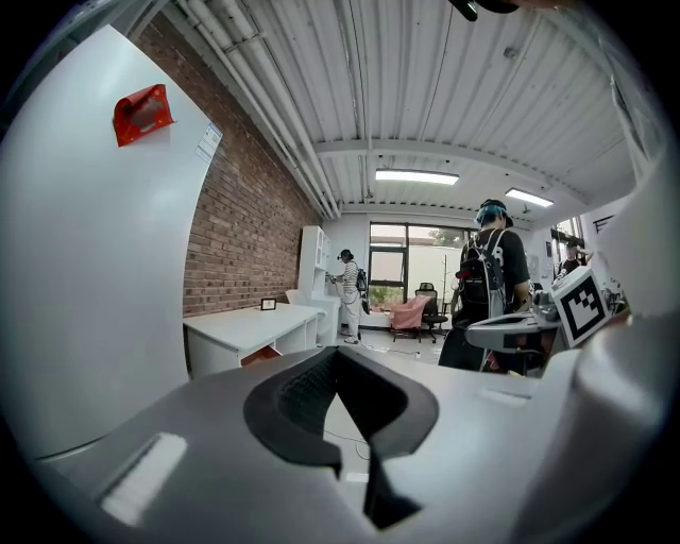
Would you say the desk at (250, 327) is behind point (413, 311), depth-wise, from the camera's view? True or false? false
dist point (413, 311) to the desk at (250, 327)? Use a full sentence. The desk at (250, 327) lies at a distance from point (413, 311) of about 268.6 cm.
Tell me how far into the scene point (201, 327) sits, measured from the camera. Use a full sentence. From where the picture was taken, point (201, 327) is about 71.2 cm away.
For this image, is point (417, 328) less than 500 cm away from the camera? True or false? true
